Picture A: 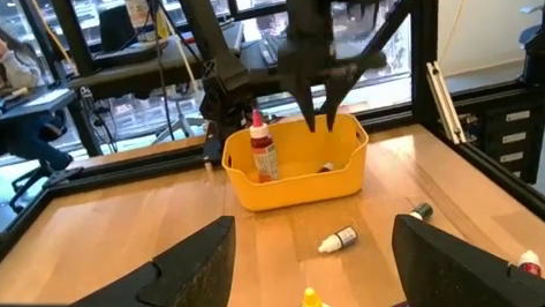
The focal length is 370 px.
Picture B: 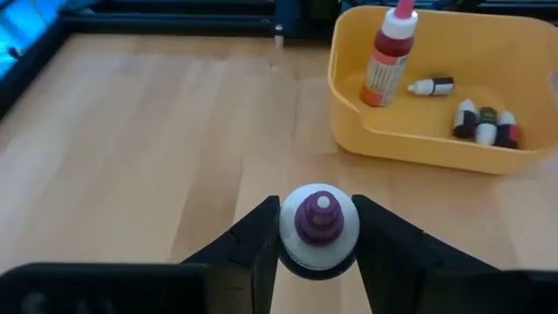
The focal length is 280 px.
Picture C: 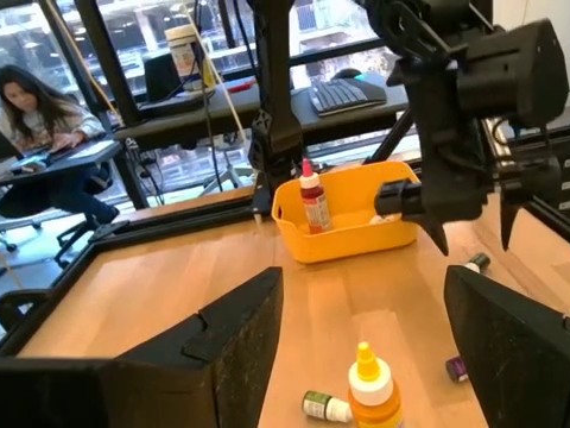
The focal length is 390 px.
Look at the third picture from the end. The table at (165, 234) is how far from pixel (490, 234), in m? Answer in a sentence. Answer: It's about 0.413 meters.
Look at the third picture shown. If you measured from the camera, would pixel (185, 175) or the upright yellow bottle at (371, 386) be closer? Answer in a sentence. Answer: The upright yellow bottle at (371, 386) is in front.
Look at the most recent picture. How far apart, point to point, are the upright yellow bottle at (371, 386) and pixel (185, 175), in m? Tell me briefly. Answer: About 3.244 meters, straight-line.
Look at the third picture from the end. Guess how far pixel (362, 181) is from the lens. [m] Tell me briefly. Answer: Somewhere near 0.526 meters.
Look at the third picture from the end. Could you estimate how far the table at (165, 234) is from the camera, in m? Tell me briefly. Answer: Somewhere near 0.524 meters.
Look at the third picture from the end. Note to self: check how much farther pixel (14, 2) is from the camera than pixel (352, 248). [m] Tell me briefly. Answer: Approximately 2.470 meters.
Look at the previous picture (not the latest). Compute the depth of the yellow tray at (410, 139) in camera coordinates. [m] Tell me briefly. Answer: Roughly 0.232 meters.
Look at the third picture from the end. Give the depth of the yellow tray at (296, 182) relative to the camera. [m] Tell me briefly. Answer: Roughly 0.498 meters.
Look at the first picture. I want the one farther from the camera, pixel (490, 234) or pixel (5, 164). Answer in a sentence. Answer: Pixel (5, 164) is more distant.
